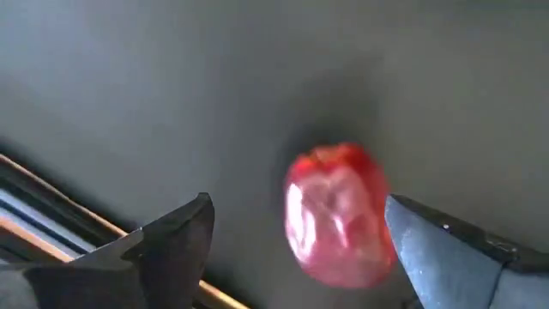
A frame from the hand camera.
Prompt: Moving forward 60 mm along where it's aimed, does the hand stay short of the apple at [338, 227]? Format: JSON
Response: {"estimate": false}

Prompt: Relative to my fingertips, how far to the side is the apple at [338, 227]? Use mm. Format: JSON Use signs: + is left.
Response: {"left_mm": -23}

